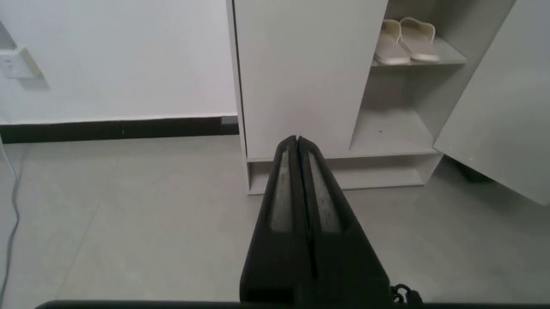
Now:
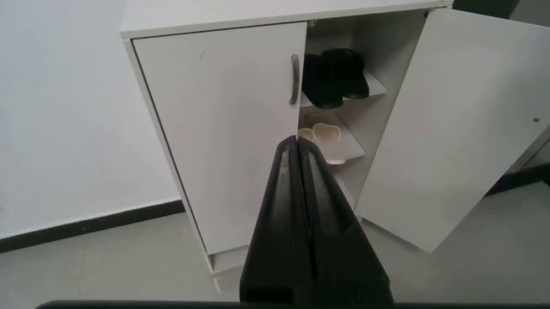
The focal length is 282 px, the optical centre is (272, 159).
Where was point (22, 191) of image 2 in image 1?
[67, 67]
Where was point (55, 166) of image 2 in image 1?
[101, 39]
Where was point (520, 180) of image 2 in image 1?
out of view
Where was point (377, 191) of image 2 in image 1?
[479, 106]
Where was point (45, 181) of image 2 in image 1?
[90, 58]
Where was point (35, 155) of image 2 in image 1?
[83, 19]
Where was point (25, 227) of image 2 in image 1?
[66, 117]
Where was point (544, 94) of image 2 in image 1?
out of view
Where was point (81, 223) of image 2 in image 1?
[119, 124]
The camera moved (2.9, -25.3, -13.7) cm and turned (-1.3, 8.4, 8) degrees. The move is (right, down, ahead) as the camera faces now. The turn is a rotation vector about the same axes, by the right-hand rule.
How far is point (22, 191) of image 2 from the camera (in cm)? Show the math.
In image 1: (67, 67)
Lens distortion: small
Without the rotation = (67, 67) rotated by (1.3, -8.4, -8) degrees = (-20, 84)
Disparity in y = 84 - 191 = -107 px
Pixels from centre = 84 - 159 = -75 px
Depth = (focal length * move down - pixels from centre * move ahead) / disparity = (282 * (-25.3) - (-75) * (-13.7)) / (-107) = (-7134.6 - 1027.5) / (-107) = -8162.1 / (-107) = 76.3 cm
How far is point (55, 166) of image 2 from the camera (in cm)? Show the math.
In image 1: (101, 39)
Lens distortion: small
Without the rotation = (101, 39) rotated by (1.3, -8.4, -8) degrees = (18, 48)
Disparity in y = 48 - 166 = -118 px
Pixels from centre = 48 - 159 = -111 px
Depth = (focal length * move down - pixels from centre * move ahead) / disparity = (282 * (-25.3) - (-111) * (-13.7)) / (-118) = (-7134.6 - 1520.7) / (-118) = -8655.3 / (-118) = 73.3 cm
